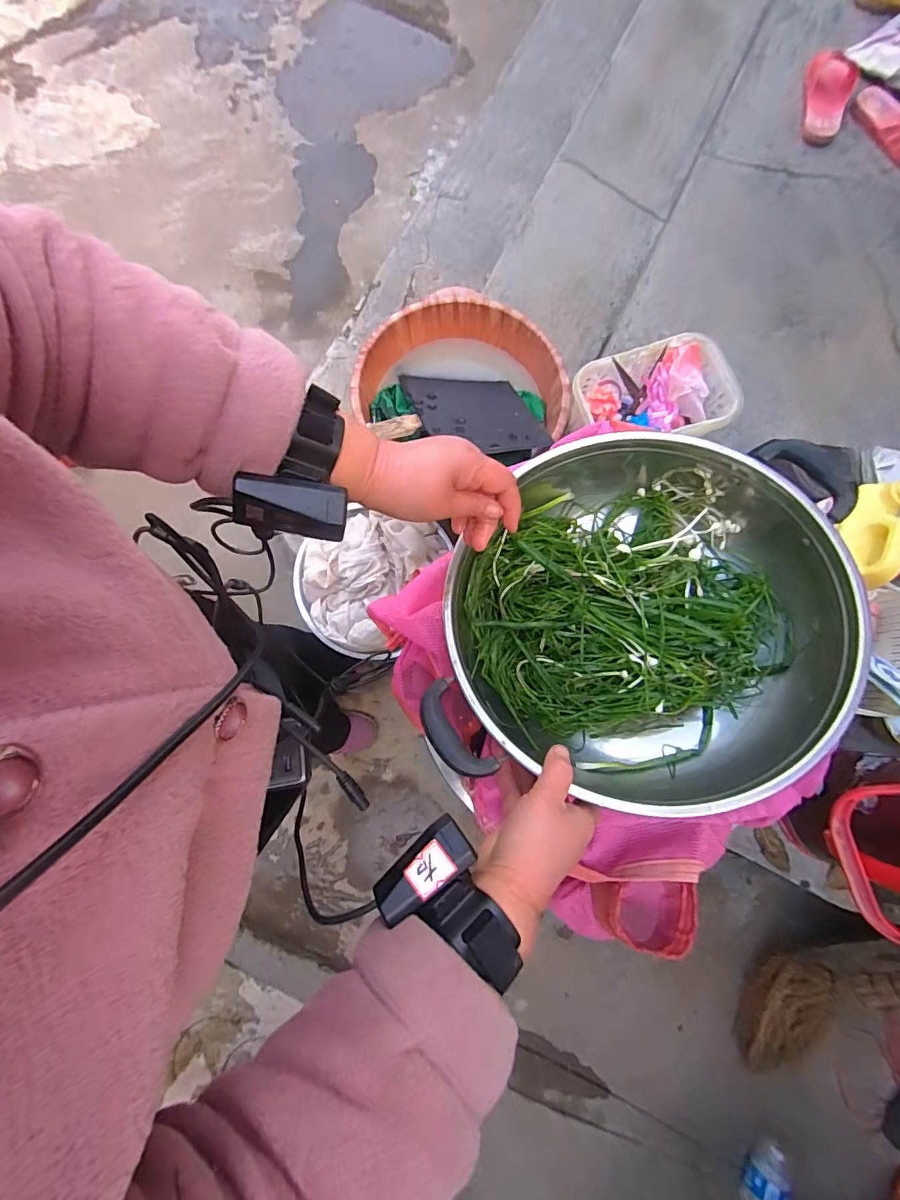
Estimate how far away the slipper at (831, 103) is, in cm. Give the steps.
Opposite edges: (841, 52), (805, 142)
Physical size across the view ≈ 19.5 cm
Size in pixels = √((841 - 805)² + (142 - 52)²) = 97 px
Focal length ≈ 490 px
Distance from the camera = focal length × physical size / size in pixels = 490 × 19.5 / 97 = 98.5 cm
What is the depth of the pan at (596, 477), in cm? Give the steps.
Opposite edges: (435, 622), (872, 622)
Physical size across the view ≈ 39.9 cm
Size in pixels = 872 - 435 = 437 px
Distance from the camera = focal length × physical size / size in pixels = 490 × 39.9 / 437 = 44.7 cm
